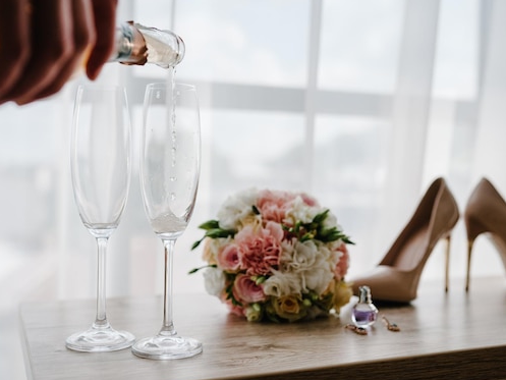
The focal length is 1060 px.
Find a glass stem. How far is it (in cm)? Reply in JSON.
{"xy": [168, 289], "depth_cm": 112.6}
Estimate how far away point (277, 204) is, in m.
1.30
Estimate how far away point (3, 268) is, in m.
1.49
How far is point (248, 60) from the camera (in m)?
1.68
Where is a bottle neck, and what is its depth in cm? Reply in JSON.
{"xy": [147, 46], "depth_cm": 100.3}
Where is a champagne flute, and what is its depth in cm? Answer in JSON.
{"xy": [169, 194], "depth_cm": 107.2}
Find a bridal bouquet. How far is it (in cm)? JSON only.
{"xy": [276, 256], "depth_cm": 125.0}
